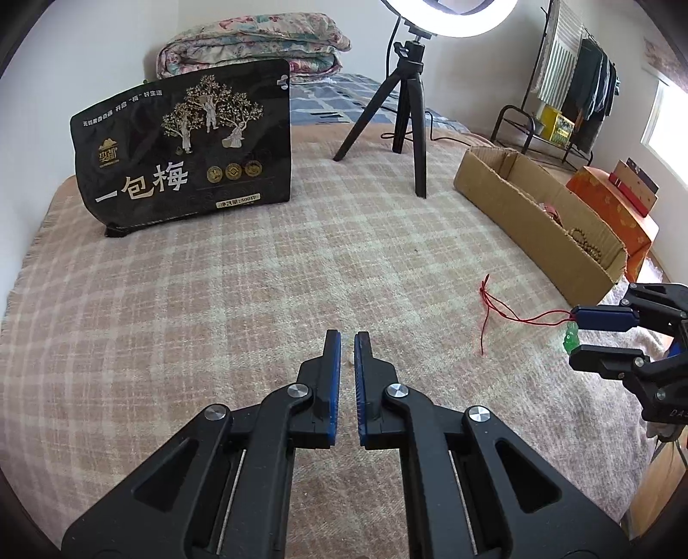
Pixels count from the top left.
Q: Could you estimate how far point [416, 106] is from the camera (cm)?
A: 27.0 cm
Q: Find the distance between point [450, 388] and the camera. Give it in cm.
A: 16.0 cm
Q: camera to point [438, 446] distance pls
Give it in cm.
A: 5.5 cm
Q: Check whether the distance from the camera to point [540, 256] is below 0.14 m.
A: no
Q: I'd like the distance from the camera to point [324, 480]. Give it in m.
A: 0.116 m
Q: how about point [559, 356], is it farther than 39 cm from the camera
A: no
